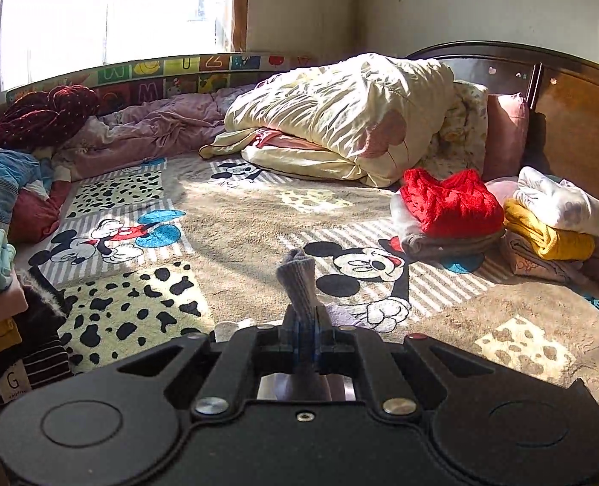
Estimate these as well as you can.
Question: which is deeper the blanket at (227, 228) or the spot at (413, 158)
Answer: spot at (413, 158)

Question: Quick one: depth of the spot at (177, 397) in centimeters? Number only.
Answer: 6.9

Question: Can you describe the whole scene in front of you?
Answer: A black gripper is holding a grey knitted item over a bed with a beige cover patterned with cartoon mice and black spots. Stacks of folded clothes, including red and yellow ones, sit on the right, with more clothing on the left. A bulky cream quilt is heaped at the back near a dark wooden headboard, and bright light comes in through a window.

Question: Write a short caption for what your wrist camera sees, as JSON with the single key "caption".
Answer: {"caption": "A gripper holds a grey knitted item above a sunlit bed with a cartoon-mouse cover and stacks of folded clothes."}

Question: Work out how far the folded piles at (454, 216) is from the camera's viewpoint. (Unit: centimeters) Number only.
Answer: 53.0

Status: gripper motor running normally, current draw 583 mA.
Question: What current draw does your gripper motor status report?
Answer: 583 mA

